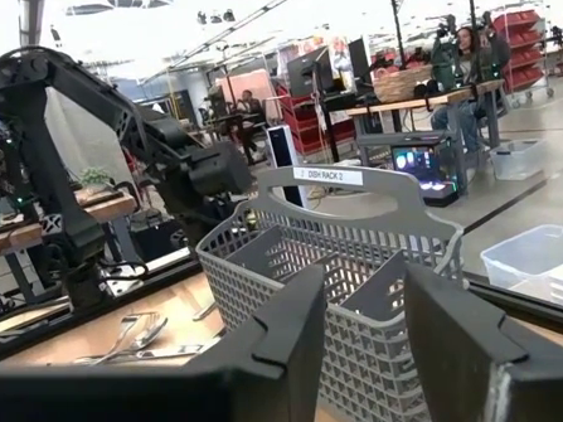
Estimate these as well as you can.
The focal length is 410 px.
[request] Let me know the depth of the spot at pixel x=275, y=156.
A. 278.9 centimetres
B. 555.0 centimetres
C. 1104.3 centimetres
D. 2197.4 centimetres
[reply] A. 278.9 centimetres
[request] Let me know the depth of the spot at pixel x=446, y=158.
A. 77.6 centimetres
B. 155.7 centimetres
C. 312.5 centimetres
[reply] C. 312.5 centimetres
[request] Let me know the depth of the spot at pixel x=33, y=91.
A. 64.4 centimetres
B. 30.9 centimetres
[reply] A. 64.4 centimetres
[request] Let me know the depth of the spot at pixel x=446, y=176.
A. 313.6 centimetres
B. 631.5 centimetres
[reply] A. 313.6 centimetres
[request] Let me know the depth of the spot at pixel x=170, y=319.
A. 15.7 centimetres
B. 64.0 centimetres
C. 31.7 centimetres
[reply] B. 64.0 centimetres
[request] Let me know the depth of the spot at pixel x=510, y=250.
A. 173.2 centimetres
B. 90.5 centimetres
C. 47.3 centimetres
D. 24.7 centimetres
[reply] A. 173.2 centimetres
